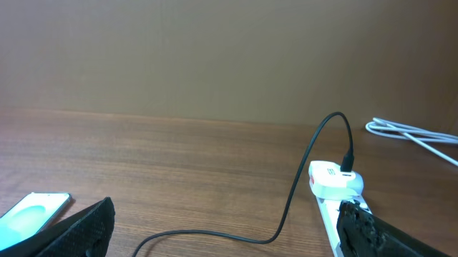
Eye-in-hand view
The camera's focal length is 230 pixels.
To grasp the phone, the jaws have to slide left.
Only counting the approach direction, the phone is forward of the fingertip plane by 0.167 m.
